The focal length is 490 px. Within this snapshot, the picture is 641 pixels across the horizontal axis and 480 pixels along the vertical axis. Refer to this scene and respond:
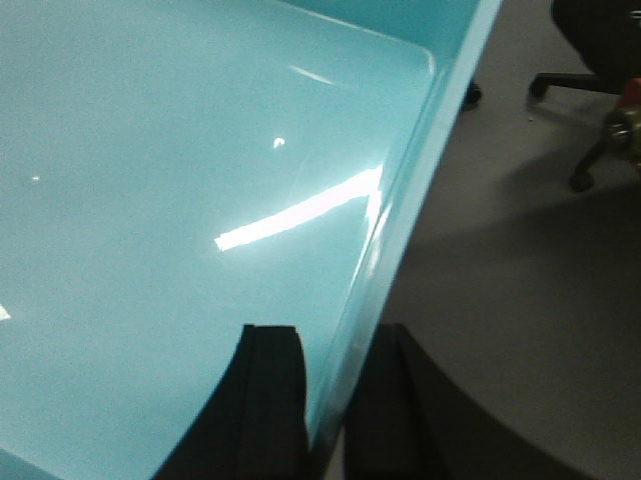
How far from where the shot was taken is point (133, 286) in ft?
0.677

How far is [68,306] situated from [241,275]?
0.072 m

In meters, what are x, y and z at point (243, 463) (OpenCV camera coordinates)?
(-0.011, 0.034, 0.070)

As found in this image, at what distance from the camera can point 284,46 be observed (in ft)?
0.717

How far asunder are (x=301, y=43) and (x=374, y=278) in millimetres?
137

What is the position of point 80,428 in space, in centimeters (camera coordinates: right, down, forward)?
(-9.4, 8.1, 19.6)

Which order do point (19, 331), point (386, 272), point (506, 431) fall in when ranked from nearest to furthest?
point (506, 431) < point (386, 272) < point (19, 331)

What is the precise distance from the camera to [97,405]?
0.198 metres

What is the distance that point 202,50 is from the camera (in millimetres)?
219

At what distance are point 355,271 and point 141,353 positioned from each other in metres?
0.093

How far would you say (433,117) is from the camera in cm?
14.4

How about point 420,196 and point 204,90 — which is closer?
point 420,196

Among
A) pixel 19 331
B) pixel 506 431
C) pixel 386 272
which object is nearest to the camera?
pixel 506 431

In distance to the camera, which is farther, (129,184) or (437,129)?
(129,184)

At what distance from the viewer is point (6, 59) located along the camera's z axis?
22.2cm

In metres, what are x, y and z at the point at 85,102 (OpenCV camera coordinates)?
(-0.103, -0.053, 0.218)

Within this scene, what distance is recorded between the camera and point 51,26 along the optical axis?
8.89 inches

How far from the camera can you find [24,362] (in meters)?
0.201

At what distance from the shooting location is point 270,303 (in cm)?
20.4

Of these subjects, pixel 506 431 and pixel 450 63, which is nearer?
pixel 506 431

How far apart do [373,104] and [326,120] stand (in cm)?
2.3

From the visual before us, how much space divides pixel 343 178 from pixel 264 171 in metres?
0.033

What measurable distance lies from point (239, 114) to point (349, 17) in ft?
0.211
